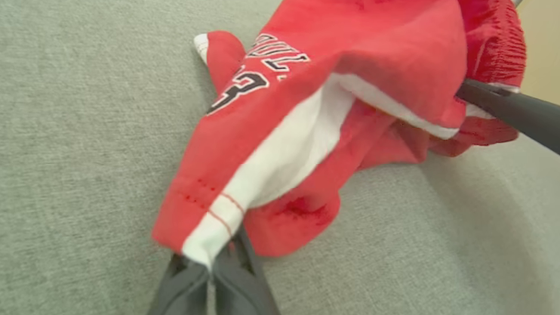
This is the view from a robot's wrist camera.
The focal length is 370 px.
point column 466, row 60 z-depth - 23 cm.
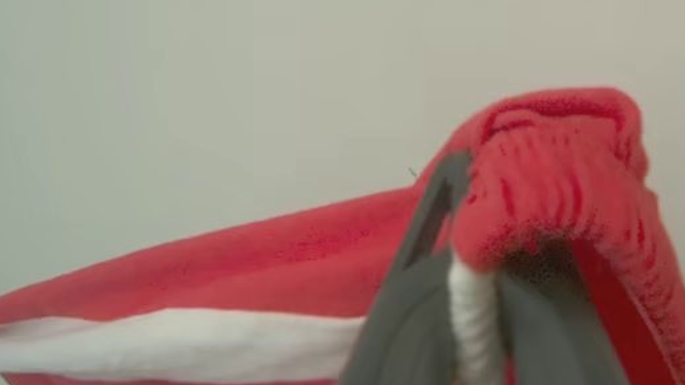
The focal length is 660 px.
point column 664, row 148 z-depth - 31 cm.
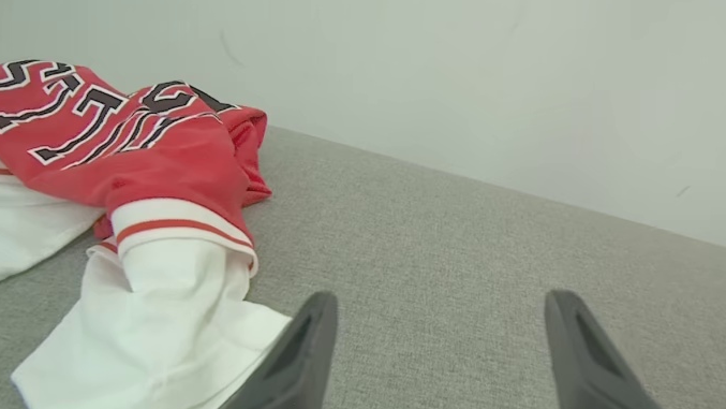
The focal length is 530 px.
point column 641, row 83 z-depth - 55 cm.
